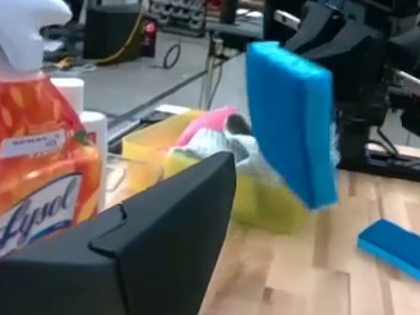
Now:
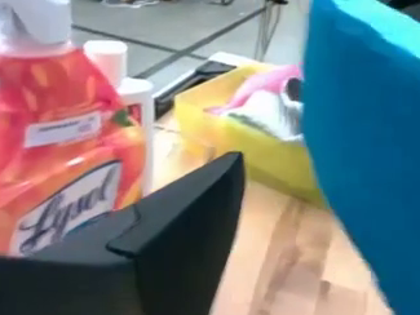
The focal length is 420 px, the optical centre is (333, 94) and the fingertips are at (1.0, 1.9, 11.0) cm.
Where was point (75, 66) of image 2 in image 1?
[45, 91]
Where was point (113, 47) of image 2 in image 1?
[71, 82]
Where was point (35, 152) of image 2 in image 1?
[8, 163]
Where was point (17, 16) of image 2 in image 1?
[1, 47]
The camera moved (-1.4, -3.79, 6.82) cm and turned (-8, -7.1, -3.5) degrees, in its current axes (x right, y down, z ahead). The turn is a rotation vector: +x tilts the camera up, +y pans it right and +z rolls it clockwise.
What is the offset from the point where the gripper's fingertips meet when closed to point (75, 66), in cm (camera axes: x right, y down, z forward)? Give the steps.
Same point in image 1: (45, 91)
Lens distortion: small
With the camera's turn undone = (45, 91) rotated by (8, 7.1, 3.5) degrees = (115, 19)
Disparity in y = 19 − 66 = -47 px
Pixels from centre = 19 − 94 = -75 px
Depth = (focal length × move down − pixels from centre × move ahead) ÷ disparity = (420 × (-3.79) − (-75) × 6.82) ÷ (-47) = (-1591.8 − (-511.5)) ÷ (-47) = -1080.3 ÷ (-47) = 23.0 cm
Right of the camera ≈ -14.3 cm
Down from the camera ≈ -1.5 cm
Offset = (right, down, depth) − fingertips = (-14.3, -1.5, 23.0) − (1.0, 1.9, 11.0) = (-15.3, -3.4, 12.0) cm
Would the fingertips close on that exact spot? no
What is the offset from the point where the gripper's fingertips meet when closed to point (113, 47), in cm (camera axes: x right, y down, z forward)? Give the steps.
Same point in image 1: (71, 82)
Lens distortion: small
With the camera's turn undone = (71, 82) rotated by (8, 7.1, 3.5) degrees = (138, 12)
Disparity in y = 12 − 47 = -35 px
Pixels from centre = 12 − 94 = -82 px
Depth = (focal length × move down − pixels from centre × move ahead) ÷ disparity = (420 × (-3.79) − (-82) × 6.82) ÷ (-35) = (-1591.8 − (-559.24)) ÷ (-35) = -1032.56 ÷ (-35) = 29.5 cm
Right of the camera = (x − centre x) × depth ÷ focal length = (113 − 333) × 29.5 ÷ 420 = -15.5 cm
Down from the camera = (y − centre y) × depth ÷ focal length = (47 − 94) × 29.5 ÷ 420 = -3.3 cm
Offset = (right, down, depth) − fingertips = (-15.5, -3.3, 29.5) − (1.0, 1.9, 11.0) = (-16.5, -5.2, 18.5) cm
Would the fingertips close on that exact spot? no
